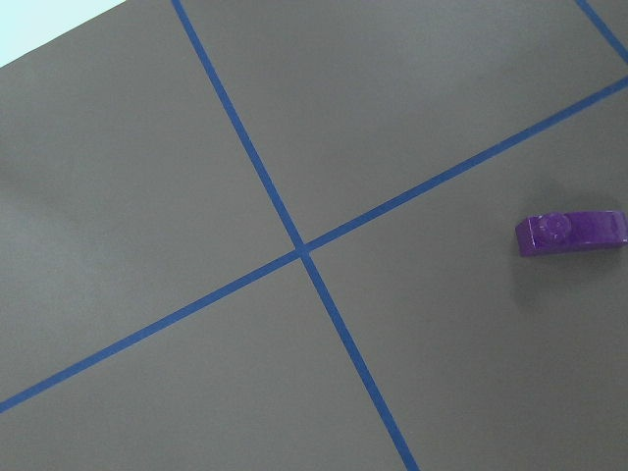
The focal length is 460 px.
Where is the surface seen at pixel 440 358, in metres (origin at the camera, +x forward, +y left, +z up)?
(0.436, -0.120, -0.115)

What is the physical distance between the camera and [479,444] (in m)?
0.41

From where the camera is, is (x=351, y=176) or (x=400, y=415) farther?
(x=351, y=176)

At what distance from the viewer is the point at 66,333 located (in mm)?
486

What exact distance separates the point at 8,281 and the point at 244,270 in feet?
0.89

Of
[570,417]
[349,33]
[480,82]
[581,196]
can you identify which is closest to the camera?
[570,417]

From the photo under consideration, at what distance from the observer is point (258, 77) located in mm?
529

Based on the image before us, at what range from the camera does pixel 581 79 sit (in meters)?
0.48

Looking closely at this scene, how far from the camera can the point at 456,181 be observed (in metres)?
0.47

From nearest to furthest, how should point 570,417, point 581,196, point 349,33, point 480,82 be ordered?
1. point 570,417
2. point 581,196
3. point 480,82
4. point 349,33

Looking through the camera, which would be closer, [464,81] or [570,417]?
[570,417]

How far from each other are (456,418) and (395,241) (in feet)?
0.58

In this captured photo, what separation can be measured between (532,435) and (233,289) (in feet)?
1.03

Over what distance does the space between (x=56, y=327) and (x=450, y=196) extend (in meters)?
0.44

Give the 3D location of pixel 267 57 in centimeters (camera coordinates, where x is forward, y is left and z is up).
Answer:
(53.4, 5.5, 21.1)

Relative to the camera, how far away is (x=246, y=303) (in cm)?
47.0

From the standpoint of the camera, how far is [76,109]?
54.9 cm

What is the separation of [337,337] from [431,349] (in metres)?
0.09

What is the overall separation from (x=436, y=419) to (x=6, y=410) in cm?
43.8

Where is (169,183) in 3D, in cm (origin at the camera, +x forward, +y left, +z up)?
(51.1, 16.3, 6.1)

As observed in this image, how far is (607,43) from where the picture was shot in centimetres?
49.0

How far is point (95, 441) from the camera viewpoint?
0.46m

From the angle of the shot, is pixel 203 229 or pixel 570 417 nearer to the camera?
pixel 570 417
